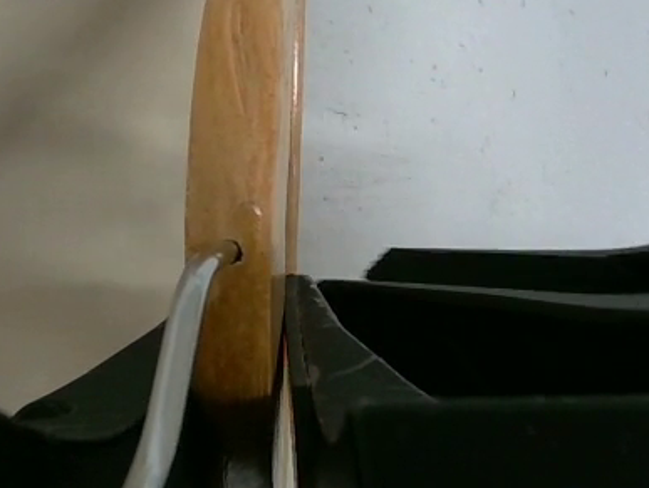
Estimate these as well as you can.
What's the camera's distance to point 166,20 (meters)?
0.190 meters
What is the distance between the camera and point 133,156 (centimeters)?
19.4 centimeters
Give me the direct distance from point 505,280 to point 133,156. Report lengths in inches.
4.5 inches
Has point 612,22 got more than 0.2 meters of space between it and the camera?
yes
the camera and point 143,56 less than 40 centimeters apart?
yes
